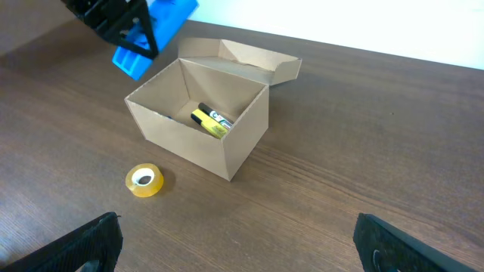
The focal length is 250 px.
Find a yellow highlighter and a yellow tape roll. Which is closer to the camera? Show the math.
Yellow highlighter: pixel (209, 124), depth ≈ 46.6 cm
Yellow tape roll: pixel (145, 177), depth ≈ 40.4 cm
Depths: 40.4 < 46.6
Closer to the camera: yellow tape roll
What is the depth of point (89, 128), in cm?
50.7
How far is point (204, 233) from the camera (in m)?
0.345
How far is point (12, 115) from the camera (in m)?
0.553
